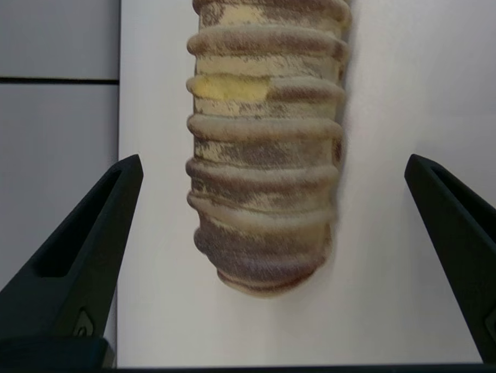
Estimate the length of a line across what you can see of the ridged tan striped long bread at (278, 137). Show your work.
True size ≈ 6.0 cm
Edge pixels: (194, 136), (340, 138)
Apparent size = √((340 − 194)² + (138 − 136)²) = 146 px
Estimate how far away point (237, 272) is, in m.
0.154
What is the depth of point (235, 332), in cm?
21.8
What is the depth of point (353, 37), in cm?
15.1
